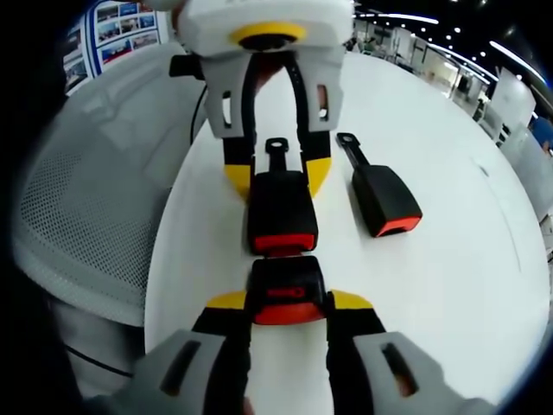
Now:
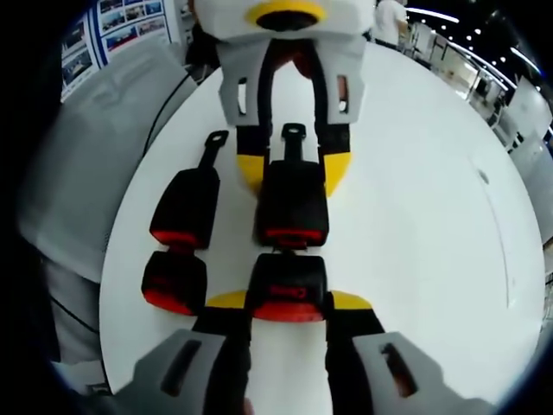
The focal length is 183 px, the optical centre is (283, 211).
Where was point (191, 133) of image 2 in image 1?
hidden
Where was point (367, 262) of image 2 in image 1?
[434, 243]
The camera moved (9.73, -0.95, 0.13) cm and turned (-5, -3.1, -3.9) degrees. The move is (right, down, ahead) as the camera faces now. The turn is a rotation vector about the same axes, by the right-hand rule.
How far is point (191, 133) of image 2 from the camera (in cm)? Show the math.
In image 1: hidden, so can't triangulate
Estimated depth ≈ 22.7 cm
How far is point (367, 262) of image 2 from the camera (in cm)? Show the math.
In image 1: (434, 243)
Lens distortion: too large to triangulate
Estimated depth ≈ 13.8 cm
